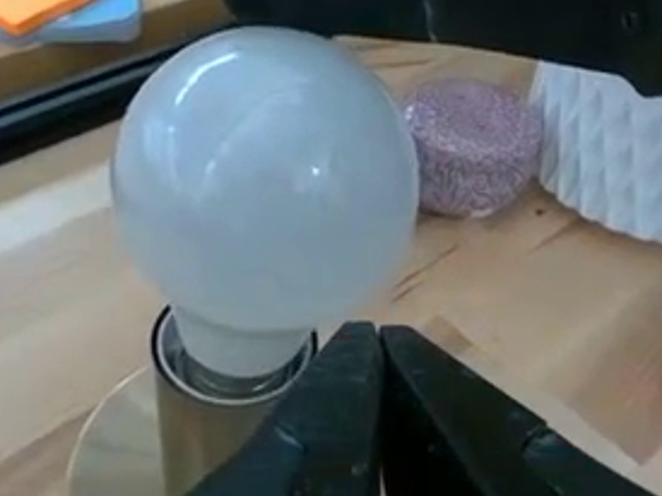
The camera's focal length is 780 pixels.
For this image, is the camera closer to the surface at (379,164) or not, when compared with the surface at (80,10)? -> Yep
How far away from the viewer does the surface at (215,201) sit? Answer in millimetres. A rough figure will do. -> About 122 mm
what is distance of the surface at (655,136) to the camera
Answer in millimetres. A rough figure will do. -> About 312 mm
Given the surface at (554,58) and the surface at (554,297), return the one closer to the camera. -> The surface at (554,58)
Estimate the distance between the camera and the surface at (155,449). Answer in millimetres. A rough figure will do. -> About 252 mm
